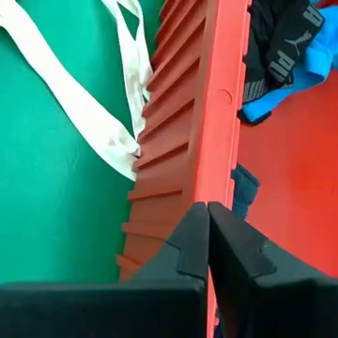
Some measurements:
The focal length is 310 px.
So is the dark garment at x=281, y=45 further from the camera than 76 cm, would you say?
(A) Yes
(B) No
B
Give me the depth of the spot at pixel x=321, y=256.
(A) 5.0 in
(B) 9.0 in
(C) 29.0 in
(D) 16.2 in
D
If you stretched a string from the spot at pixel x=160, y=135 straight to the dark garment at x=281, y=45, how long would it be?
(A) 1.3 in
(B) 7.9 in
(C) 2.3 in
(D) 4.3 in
B
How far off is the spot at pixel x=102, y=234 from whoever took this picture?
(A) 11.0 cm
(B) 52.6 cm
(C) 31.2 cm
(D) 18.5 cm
C
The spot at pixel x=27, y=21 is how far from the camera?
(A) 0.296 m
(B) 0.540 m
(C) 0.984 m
A
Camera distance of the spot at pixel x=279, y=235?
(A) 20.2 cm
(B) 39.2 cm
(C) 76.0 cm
B
